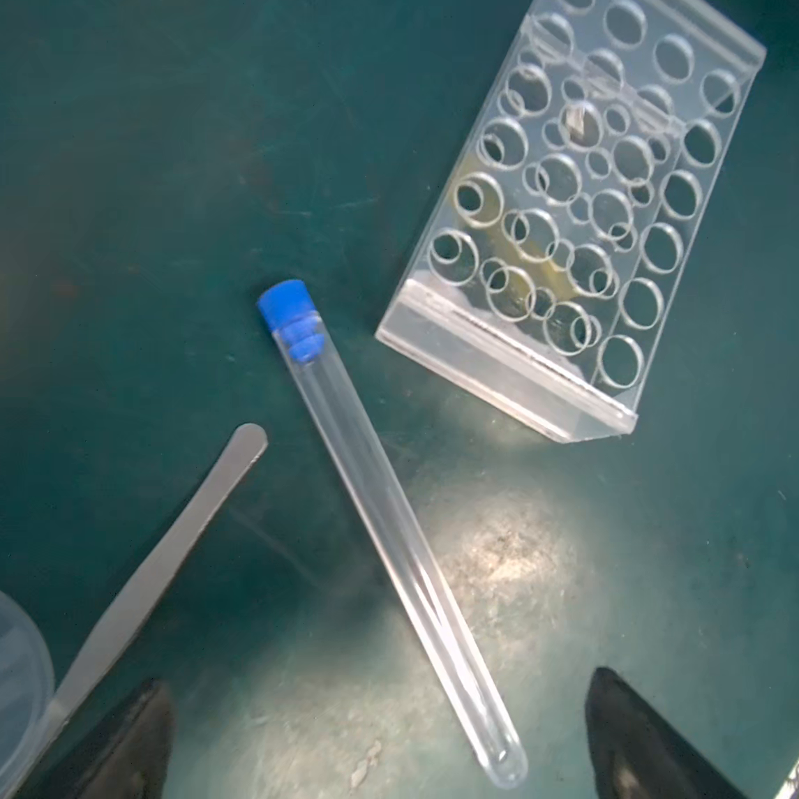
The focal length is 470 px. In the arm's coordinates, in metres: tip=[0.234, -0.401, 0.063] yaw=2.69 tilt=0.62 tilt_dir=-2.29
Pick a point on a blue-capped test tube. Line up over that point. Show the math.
Blue-capped test tube: at (389, 527)
Where the gripper would land: (340, 612)
Gap right in the picture ≈ 0.015 m
Gap up in the picture ≈ 0.023 m
Picture right, in the arm's axes = (cos(yaw), sin(yaw)) = (cos(2.69), sin(2.69)) = (-0.900, 0.436)
Picture up, in the arm's axes = (-sin(yaw), cos(yaw)) = (-0.436, -0.900)
Move = gap right × picture right + gap up × picture up = 0.015 × (-0.900, 0.436) + 0.023 × (-0.436, -0.900) = (-0.024, -0.014) m
New position = tip + move = (0.234, -0.401) + (-0.024, -0.014) = (0.210, -0.415) m
Length of the move = √((-0.024)² + (-0.014)²) = 0.028 m
Lined up already (within 0.02 m)? 0.028 ≥ 0.02, so no
